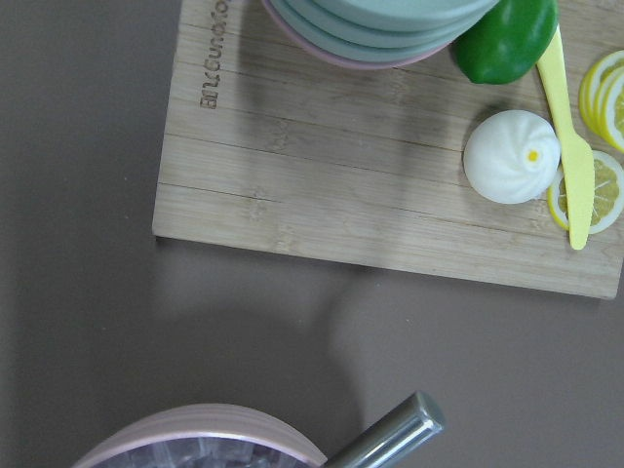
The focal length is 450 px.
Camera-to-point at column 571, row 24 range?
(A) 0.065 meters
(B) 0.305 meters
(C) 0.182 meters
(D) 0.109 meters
(B)
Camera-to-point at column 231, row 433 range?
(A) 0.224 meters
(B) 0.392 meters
(A)
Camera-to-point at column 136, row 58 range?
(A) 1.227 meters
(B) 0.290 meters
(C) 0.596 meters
(B)
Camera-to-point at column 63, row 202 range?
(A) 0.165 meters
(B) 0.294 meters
(B)
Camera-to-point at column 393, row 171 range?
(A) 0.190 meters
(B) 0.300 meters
(B)
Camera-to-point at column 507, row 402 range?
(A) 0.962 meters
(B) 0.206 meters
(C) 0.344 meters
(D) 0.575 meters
(C)
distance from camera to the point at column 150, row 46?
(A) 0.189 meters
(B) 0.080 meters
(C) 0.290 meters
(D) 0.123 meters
(C)
